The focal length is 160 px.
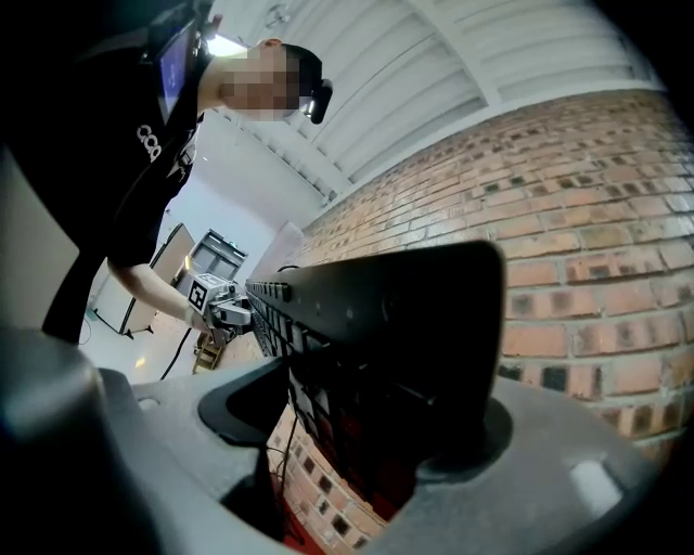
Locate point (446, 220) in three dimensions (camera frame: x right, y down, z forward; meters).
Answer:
(0.297, -0.174, 0.436)

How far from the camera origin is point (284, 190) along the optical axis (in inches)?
73.44

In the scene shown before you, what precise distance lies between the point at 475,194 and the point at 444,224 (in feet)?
0.484

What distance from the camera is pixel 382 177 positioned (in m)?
1.052

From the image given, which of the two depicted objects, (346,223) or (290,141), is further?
(290,141)

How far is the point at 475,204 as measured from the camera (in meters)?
0.380

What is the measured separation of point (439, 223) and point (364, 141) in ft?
4.637

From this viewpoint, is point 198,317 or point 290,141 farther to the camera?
point 290,141

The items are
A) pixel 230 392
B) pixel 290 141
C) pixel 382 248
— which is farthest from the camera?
pixel 290 141

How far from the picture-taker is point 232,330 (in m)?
0.317

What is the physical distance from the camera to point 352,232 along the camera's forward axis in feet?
2.853

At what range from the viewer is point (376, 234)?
2.238ft

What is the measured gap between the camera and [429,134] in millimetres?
924

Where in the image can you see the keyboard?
[390,315]

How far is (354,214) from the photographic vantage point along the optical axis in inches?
40.22

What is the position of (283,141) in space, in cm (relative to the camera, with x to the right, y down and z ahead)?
(-71.0, -151.6, 143.7)

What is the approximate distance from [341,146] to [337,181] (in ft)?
1.286

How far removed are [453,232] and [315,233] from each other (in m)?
1.281
